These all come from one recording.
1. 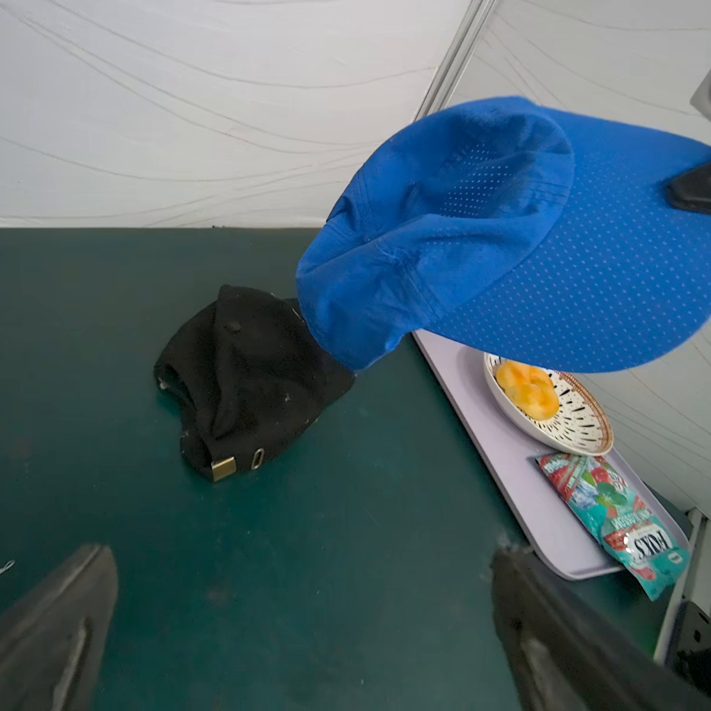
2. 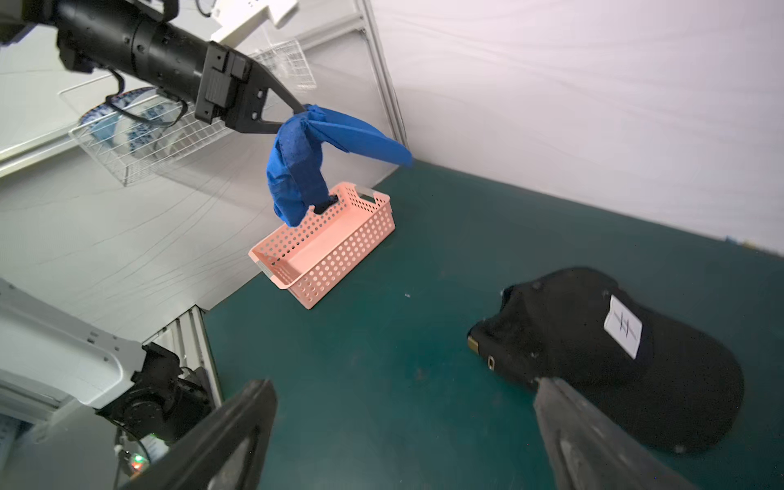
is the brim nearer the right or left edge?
right
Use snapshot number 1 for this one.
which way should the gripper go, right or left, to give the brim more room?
left
